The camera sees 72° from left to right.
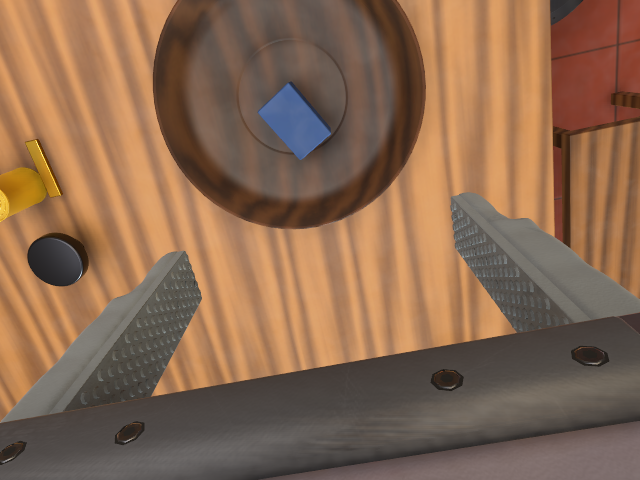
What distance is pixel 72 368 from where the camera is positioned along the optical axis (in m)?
0.113

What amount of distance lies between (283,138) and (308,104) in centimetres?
5.8

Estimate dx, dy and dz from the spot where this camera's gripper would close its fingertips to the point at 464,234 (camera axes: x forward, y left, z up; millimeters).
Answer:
(-23, -53, 6)

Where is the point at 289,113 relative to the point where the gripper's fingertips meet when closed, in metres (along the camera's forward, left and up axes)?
(0.410, 0.041, 0.175)

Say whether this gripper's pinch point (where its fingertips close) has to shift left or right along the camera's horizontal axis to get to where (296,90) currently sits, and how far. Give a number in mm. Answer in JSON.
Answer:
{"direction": "left", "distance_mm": 32}

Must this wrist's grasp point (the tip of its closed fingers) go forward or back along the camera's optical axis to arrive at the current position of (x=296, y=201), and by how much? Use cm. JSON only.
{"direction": "forward", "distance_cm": 48.9}

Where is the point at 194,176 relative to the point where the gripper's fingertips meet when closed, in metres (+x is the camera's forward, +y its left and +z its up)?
(0.443, 0.179, 0.095)

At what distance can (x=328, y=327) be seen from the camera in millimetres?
790

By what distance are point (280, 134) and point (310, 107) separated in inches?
2.15

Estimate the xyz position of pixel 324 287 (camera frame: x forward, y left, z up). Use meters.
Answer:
(0.760, -0.008, -0.082)

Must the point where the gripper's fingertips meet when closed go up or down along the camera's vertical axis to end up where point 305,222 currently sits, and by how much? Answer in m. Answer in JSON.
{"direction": "up", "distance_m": 0.030}

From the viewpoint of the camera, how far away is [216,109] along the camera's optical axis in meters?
0.636

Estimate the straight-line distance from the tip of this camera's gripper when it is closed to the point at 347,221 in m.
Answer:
0.532

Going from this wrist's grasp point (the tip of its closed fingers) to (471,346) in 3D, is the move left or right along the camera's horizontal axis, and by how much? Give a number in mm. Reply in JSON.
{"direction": "right", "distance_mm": 24}

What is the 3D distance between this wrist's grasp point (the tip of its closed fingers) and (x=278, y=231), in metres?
0.541

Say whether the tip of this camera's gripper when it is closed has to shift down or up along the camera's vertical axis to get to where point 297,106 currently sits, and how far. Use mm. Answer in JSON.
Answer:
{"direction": "up", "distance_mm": 183}

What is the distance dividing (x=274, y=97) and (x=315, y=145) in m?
0.084

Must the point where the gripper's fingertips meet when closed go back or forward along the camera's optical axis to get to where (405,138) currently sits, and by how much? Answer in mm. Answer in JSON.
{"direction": "forward", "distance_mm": 428}

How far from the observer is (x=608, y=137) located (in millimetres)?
965

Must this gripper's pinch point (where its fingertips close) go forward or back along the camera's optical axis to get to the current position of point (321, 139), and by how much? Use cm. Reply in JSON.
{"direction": "forward", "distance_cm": 42.2}
